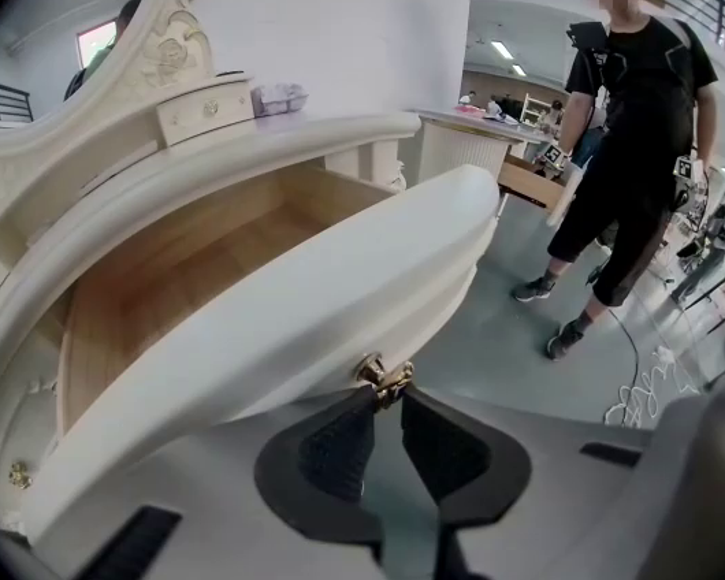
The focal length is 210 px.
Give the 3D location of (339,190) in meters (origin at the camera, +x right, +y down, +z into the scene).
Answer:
(-0.026, -0.109, 0.213)

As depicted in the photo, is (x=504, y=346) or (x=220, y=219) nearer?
(x=220, y=219)

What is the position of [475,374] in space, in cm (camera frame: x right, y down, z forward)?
(44.8, 34.4, 72.2)

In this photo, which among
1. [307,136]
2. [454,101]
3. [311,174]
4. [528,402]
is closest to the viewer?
[307,136]

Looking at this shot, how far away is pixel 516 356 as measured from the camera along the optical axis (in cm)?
74.5

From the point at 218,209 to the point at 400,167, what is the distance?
281 mm

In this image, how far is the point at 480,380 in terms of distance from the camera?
702 mm

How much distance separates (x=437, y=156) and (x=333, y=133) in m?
0.683

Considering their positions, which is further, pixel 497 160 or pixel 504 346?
pixel 504 346

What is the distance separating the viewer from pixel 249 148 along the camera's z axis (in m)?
0.125

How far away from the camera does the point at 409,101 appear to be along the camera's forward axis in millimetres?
734

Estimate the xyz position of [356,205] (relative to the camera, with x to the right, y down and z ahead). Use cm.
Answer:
(-0.7, -8.9, 20.8)

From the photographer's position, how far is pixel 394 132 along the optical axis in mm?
225

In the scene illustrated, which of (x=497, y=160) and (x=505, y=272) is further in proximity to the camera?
(x=505, y=272)

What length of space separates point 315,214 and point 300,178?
57 mm

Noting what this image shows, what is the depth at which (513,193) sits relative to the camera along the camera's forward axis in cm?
60.9

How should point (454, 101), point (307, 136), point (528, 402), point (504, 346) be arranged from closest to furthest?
point (307, 136) → point (528, 402) → point (504, 346) → point (454, 101)

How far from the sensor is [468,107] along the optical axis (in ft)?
1.752

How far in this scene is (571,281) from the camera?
1000 millimetres

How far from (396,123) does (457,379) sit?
2.707 ft

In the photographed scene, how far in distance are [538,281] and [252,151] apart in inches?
50.96

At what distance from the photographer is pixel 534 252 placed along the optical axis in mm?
1190

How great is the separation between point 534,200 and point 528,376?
2.383 feet
